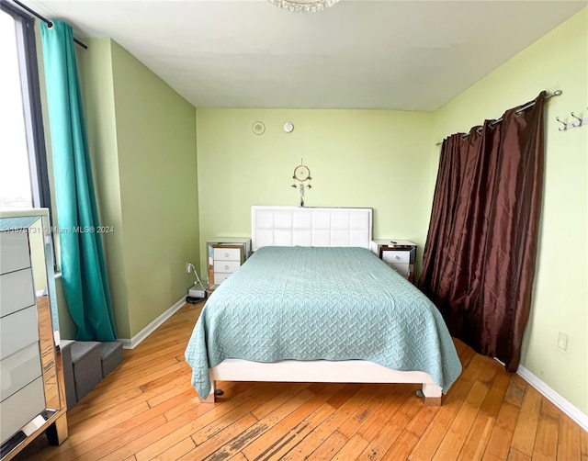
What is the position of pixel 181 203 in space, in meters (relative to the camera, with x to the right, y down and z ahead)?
(-1.35, -0.33, 2.99)

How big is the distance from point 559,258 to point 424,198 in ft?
6.18

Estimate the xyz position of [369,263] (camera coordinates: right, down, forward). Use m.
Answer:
(0.75, 0.32, 2.47)

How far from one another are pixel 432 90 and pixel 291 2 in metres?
2.00

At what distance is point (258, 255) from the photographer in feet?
9.04

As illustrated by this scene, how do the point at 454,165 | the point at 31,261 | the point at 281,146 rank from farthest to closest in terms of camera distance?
the point at 281,146 → the point at 454,165 → the point at 31,261

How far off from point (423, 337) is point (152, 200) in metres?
2.53

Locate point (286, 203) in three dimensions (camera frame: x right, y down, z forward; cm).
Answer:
(-11, -38, 345)

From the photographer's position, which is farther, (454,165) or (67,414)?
(454,165)

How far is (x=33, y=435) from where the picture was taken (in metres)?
1.17

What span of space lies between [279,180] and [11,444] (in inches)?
119

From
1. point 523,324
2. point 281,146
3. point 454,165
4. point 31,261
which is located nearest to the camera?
point 31,261

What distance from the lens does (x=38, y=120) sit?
1.74 meters

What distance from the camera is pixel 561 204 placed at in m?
1.63

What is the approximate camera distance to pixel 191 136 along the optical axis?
3.23 metres

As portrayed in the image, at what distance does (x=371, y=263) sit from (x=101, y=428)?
7.49 ft

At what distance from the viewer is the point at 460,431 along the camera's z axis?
4.66 feet

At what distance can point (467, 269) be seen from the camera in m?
2.35

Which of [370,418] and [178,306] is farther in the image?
[178,306]

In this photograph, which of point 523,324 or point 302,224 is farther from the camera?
point 302,224

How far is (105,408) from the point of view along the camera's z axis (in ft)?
5.06

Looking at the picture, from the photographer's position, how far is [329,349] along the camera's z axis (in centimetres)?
153

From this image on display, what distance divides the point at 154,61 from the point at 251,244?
2162mm
